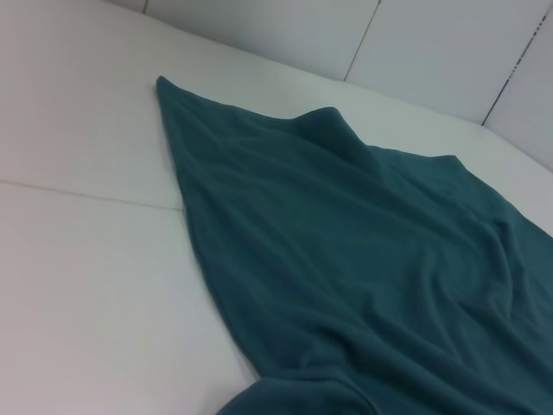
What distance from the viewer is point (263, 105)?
2.247 feet

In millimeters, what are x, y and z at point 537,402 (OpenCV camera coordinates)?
(170, 122, 337)

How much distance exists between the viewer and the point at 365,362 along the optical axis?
28.0cm

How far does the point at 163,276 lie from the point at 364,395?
0.13 m

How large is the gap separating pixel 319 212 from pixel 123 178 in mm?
167

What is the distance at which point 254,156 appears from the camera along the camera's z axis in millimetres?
501

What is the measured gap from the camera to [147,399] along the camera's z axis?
23.1cm

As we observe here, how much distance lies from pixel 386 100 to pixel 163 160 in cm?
67.6

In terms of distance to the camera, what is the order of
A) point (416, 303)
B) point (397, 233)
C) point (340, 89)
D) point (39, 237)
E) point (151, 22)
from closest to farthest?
point (39, 237) < point (416, 303) < point (397, 233) < point (151, 22) < point (340, 89)

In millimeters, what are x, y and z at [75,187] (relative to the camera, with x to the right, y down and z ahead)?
(-131, -16, 356)

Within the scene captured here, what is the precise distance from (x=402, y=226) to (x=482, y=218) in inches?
5.85

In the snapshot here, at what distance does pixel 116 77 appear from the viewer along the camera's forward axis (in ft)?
1.86

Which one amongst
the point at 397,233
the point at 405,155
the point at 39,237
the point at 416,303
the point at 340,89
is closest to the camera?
the point at 39,237

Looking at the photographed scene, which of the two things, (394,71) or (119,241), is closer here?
(119,241)

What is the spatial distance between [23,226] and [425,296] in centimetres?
27.7

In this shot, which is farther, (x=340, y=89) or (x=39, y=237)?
(x=340, y=89)

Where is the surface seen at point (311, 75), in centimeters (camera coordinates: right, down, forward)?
(7.4, -24.6, 95.5)

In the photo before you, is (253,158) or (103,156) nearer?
(103,156)

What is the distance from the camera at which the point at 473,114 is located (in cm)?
117.2

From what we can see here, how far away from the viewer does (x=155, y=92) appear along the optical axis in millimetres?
575

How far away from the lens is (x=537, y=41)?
110.8 centimetres

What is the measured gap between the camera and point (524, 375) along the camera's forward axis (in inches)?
14.11

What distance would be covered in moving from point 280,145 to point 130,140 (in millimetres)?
165
